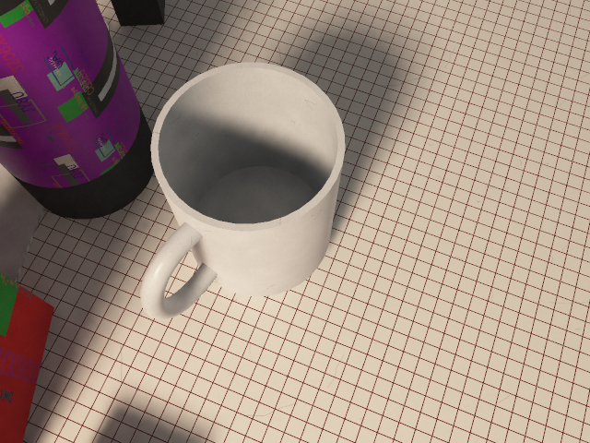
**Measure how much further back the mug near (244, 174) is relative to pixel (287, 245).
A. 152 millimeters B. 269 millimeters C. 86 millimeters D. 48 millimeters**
C

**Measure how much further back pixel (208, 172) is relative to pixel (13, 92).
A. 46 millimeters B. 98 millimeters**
B

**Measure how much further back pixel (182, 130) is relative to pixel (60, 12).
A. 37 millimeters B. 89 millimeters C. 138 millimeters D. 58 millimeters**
D

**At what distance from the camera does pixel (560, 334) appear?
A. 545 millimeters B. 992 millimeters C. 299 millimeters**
C

